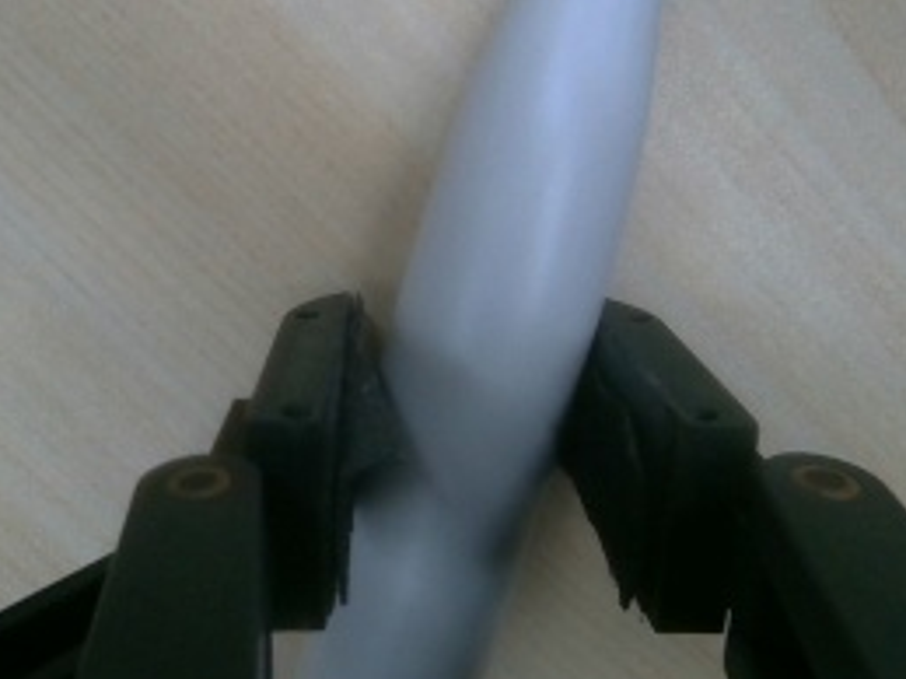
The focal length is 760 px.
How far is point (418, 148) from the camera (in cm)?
11.0
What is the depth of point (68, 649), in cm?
6.5
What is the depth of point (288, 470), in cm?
7.1
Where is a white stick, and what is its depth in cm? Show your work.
Pixel: (526, 211)
Edge pixels: (408, 279), (588, 336)
Apparent span = sqrt((588 - 408)**2 + (336 - 279)**2) = 189 px
True span ~ 2.1 cm
Depth = focal length * true span / apparent span = 760 * 2.1 / 189 = 8.4 cm
